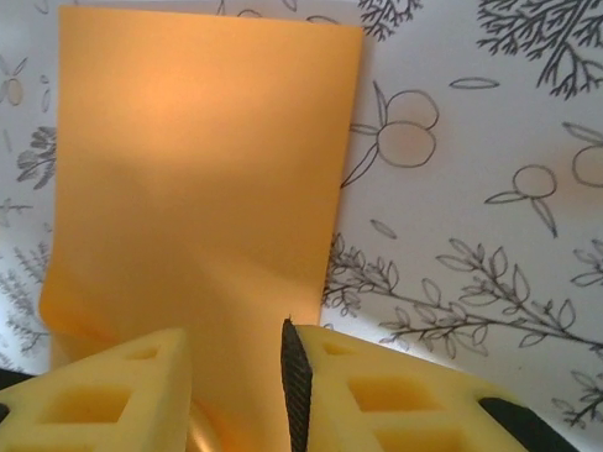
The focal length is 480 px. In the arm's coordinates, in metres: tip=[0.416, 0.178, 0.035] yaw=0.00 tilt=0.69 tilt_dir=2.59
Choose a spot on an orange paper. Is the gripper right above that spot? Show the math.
Orange paper: pixel (206, 203)
Going straight down, the gripper lands at: (292, 312)
Offset right in the image ≈ -0.022 m
Offset up in the image ≈ 0.024 m
Image right, in the arm's axes = (cos(yaw), sin(yaw)) = (cos(0.00), sin(0.00)) = (1.000, 0.000)
Image up, in the arm's axes = (-sin(yaw), cos(yaw)) = (0.000, 1.000)
Move = offset right × image right + offset up × image up = -0.022 × (1.000, 0.000) + 0.024 × (0.000, 1.000) = (-0.022, 0.024) m
Goal = tip + move = (0.416, 0.178) + (-0.022, 0.024) = (0.394, 0.202) m
Length of the move = √((-0.022)² + 0.024²) = 0.033 m
Lined up (within 0.02 m)? 0.033 ≥ 0.02, so no
